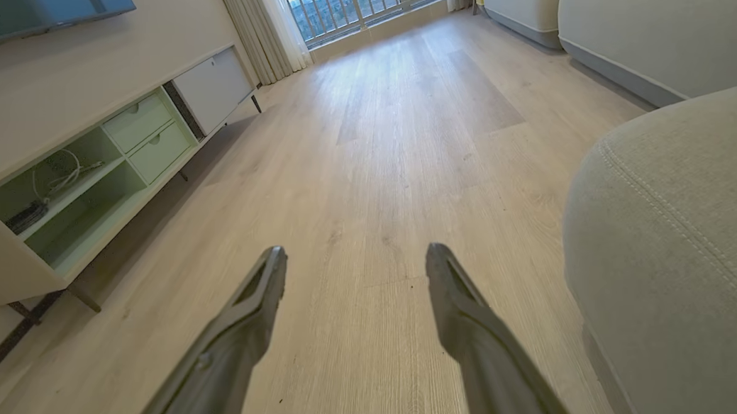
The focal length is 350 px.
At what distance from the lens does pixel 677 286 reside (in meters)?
0.275

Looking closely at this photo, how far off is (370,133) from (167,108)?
100.4 cm

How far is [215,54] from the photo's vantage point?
2151mm

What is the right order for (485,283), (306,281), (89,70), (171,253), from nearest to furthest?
1. (485,283)
2. (306,281)
3. (171,253)
4. (89,70)

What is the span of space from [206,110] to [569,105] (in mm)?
1762

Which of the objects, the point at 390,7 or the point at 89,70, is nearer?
the point at 89,70

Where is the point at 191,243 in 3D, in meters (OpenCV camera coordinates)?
(-0.677, 0.142, 1.333)

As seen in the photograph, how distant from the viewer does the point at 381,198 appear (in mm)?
1132

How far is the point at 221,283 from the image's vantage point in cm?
106.0

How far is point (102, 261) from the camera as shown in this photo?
4.841 ft

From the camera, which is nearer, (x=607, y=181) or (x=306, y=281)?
(x=607, y=181)

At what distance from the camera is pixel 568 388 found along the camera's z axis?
0.534 metres

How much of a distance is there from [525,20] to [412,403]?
178.9 cm

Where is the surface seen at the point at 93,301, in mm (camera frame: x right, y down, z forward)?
(-921, 319, 1139)

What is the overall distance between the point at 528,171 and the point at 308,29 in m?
3.405

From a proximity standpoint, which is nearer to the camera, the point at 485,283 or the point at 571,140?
the point at 485,283

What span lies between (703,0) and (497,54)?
48.49 inches

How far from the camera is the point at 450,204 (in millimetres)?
992

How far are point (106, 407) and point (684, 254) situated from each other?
1107 mm

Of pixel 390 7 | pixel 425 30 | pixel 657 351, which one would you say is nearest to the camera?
pixel 657 351

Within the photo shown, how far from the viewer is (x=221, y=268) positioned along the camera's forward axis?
112.0 cm

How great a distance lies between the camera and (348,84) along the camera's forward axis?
2488 mm

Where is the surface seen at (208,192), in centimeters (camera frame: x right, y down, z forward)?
(-78.7, -6.9, 171.5)
